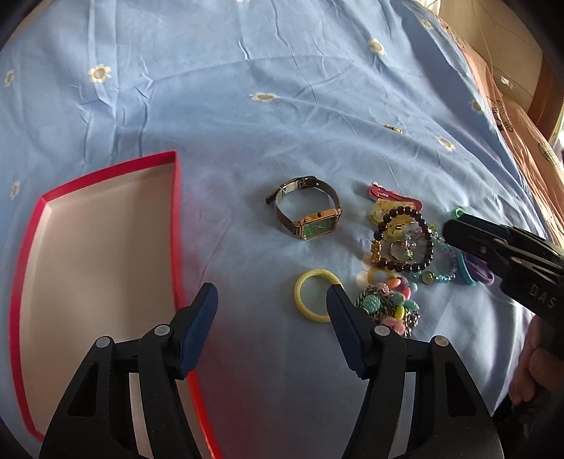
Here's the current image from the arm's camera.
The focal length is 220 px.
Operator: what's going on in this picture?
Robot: black gripper fingers reach over a blue flowery tablecloth with a red-rimmed tray, a watch, a yellow ring-shaped band and a pile of beaded jewellery, while a hand and another black gripper show at the right.
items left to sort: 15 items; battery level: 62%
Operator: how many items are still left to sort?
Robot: there are 15 items left to sort.
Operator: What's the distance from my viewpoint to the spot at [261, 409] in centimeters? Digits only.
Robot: 10.0
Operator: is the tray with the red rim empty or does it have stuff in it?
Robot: the part of the tray in view is empty.
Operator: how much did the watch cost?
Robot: i can't tell what the watch cost from the photo.
